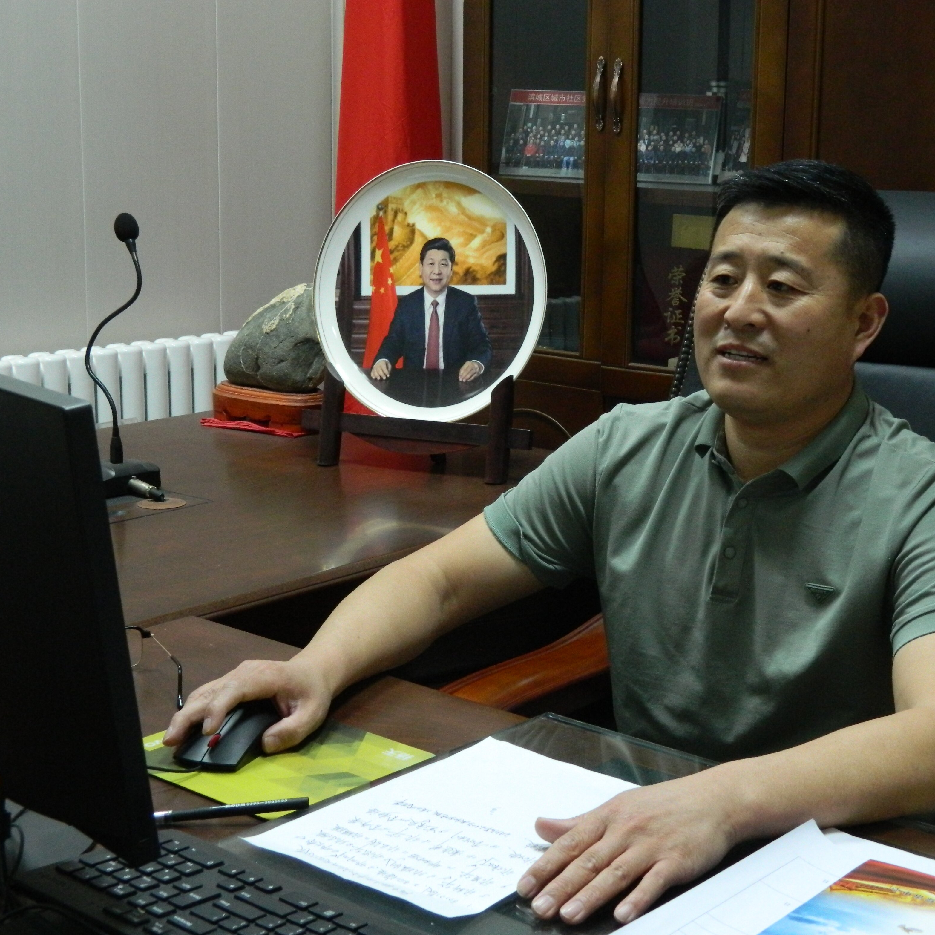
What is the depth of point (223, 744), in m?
1.50
